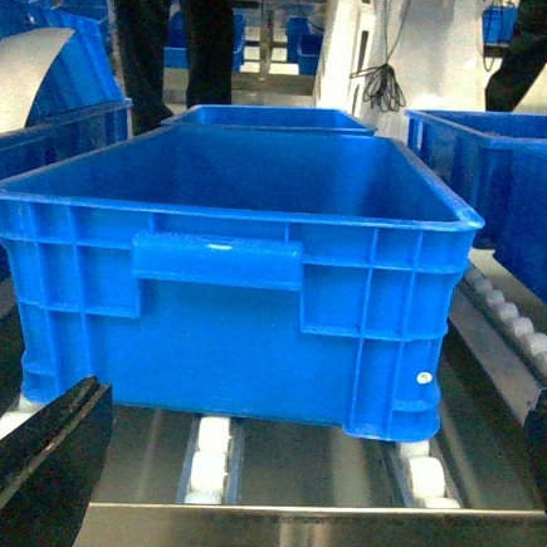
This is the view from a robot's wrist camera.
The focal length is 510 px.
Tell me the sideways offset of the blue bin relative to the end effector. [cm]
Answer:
left: 3.7 cm
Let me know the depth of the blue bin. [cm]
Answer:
~31.9 cm
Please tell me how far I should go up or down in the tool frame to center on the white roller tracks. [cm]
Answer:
down: 20.9 cm
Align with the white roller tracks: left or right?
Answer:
left
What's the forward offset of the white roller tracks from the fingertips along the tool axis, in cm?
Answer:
~14.4 cm
